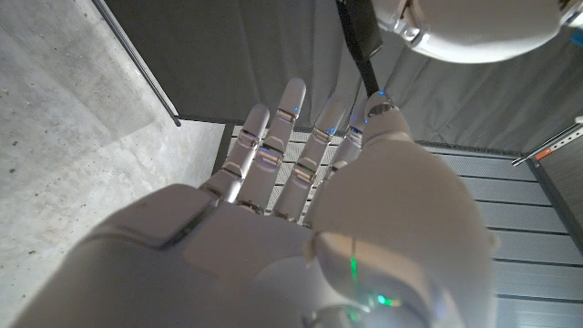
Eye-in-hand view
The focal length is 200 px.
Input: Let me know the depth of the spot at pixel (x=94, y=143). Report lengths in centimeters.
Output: 61.9 centimeters.
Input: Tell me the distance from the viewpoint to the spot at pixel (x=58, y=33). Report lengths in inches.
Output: 20.1 inches.
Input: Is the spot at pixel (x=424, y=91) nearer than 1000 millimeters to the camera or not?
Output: Yes.
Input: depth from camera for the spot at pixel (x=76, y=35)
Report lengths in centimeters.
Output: 54.9 centimeters.
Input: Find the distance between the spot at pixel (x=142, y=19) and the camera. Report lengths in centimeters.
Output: 59.0 centimeters.
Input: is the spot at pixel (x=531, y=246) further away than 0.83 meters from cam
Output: Yes.
